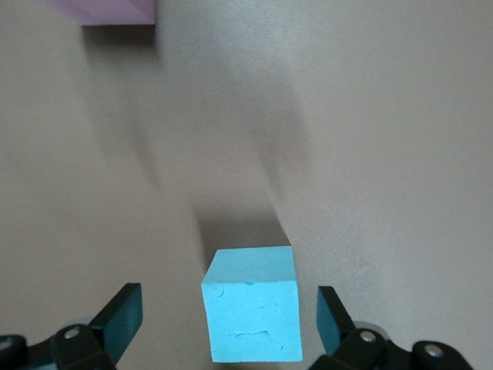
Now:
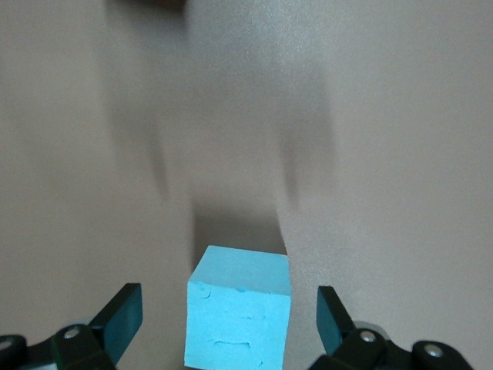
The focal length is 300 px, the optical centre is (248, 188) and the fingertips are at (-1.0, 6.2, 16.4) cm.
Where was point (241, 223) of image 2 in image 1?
[243, 223]
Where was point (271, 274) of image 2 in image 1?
[277, 264]
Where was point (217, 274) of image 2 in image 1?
[227, 273]
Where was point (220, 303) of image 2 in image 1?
[233, 298]
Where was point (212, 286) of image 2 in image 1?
[223, 284]
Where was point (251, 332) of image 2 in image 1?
[267, 320]
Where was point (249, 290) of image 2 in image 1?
[258, 282]
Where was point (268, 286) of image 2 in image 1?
[275, 275]
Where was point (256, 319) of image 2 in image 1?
[269, 307]
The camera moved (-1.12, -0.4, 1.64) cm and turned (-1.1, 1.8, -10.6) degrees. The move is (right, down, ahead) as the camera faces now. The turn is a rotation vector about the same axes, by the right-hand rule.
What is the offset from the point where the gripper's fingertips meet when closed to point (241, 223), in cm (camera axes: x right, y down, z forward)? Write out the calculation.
Match in image 1: (243, 223)
Lens distortion: small
Corrected for the turn = (243, 223) rotated by (1.1, -1.8, 10.6) degrees = (228, 215)
Parallax in x = 228 − 241 = -13 px
Pixels from centre = 228 − 248 = -20 px
Depth = (focal length × move right − pixels from centre × move ahead) / parallax = (300 × (-1.12) − (-20) × 1.64) / (-13) = (-336 − (-32.8)) / (-13) = -303.2 / (-13) = 23.3 cm
Right of the camera = (x − centre x) × depth / focal length = (241 − 248) × 23.3 / 300 = -0.5 cm
Down from the camera = (y − centre y) × depth / focal length = (223 − 188) × 23.3 / 300 = 2.7 cm
Offset = (right, down, depth) − fingertips = (-0.5, 2.7, 23.3) − (-1.0, 6.2, 16.4) = (0.5, -3.5, 6.9) cm
Would the fingertips close on that exact spot? no
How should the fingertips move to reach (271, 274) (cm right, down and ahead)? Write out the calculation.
Match in image 1: (277, 264)
Lens distortion: small
Corrected for the turn = (277, 264) rotated by (1.1, -1.8, 10.6) degrees = (254, 261)
Parallax in x = 254 − 271 = -17 px
Pixels from centre = 254 − 248 = 6 px
Depth = (focal length × move right − pixels from centre × move ahead) / parallax = (300 × (-1.12) − 6 × 1.64) / (-17) = (-336 − 9.84) / (-17) = -345.84 / (-17) = 20.3 cm
Right of the camera = (x − centre x) × depth / focal length = (271 − 248) × 20.3 / 300 = 1.6 cm
Down from the camera = (y − centre y) × depth / focal length = (274 − 188) × 20.3 / 300 = 5.8 cm
Offset = (right, down, depth) − fingertips = (1.6, 5.8, 20.3) − (-1.0, 6.2, 16.4) = (2.6, -0.4, 3.9) cm
Would the fingertips close on that exact spot? no
